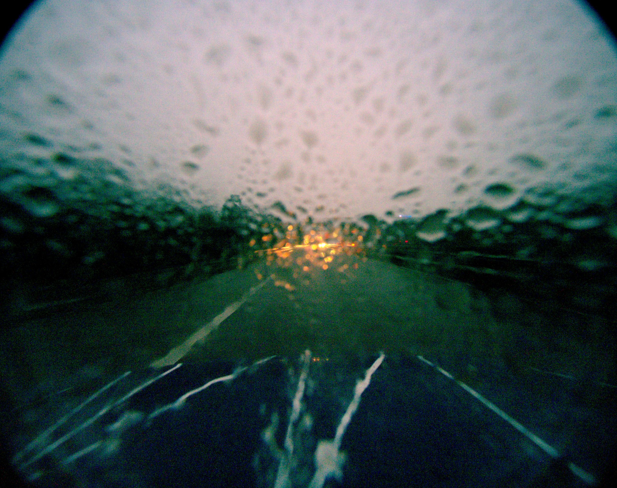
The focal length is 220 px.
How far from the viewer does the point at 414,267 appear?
12524 mm

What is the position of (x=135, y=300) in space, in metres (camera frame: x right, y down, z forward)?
(-6.46, 2.00, 8.03)

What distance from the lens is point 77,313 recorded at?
6720 mm

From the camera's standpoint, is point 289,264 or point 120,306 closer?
point 120,306

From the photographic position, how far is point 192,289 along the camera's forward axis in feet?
31.1

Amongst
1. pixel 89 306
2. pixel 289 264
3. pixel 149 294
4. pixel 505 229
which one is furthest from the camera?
pixel 505 229

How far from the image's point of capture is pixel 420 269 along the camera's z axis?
38.7 feet

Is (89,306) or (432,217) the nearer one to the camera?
(89,306)

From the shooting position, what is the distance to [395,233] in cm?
5592

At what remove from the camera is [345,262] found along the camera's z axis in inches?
673

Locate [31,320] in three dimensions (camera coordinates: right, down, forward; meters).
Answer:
(-7.75, 2.07, 6.04)

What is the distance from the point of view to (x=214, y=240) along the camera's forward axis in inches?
1256

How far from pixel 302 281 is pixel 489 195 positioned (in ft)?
184

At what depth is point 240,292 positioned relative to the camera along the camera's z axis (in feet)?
26.4

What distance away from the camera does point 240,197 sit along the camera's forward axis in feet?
255

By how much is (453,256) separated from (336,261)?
9.56 meters

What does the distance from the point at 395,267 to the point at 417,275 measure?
2803mm

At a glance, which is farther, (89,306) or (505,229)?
(505,229)

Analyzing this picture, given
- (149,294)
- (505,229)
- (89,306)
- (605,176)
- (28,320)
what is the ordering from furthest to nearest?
(505,229) > (605,176) > (149,294) > (89,306) > (28,320)

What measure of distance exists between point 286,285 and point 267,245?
6664 cm

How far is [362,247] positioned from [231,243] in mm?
20921

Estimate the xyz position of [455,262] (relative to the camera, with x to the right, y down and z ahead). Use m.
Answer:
(6.42, 0.73, 9.52)

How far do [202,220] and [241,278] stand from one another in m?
30.7
